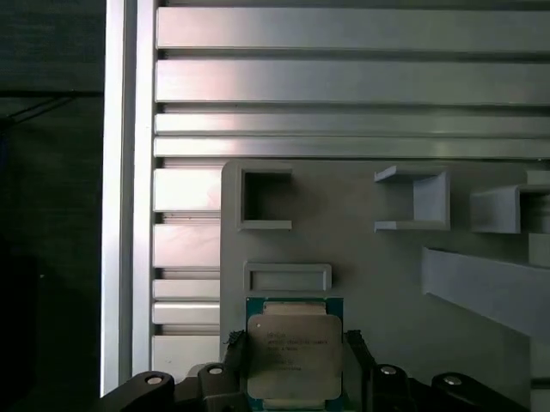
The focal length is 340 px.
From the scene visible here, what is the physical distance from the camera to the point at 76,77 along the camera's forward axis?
1.109 meters

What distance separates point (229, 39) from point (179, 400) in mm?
234

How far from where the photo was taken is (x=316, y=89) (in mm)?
247

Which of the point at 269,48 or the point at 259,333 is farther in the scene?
the point at 269,48

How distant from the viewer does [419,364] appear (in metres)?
0.236

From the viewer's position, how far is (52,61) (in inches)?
43.75

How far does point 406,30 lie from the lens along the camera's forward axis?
249 millimetres

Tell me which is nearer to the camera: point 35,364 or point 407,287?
point 407,287

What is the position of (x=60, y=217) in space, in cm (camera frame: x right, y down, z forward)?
(-67.7, 2.6, 107.5)

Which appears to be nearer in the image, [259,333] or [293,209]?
[259,333]

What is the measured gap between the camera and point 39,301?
1060 mm

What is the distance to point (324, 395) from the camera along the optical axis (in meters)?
0.150

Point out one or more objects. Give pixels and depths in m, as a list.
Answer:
- cpu [294,348]: 0.150 m
- slatted bench [344,81]: 0.248 m
- grey fixture [361,258]: 0.238 m

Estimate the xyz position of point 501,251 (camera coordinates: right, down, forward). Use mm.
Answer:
(162, 30, 240)

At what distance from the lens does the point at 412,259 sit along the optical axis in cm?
23.8

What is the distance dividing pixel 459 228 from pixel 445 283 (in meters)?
0.050

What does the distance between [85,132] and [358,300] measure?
112.7 cm

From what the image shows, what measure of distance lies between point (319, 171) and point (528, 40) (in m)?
0.184
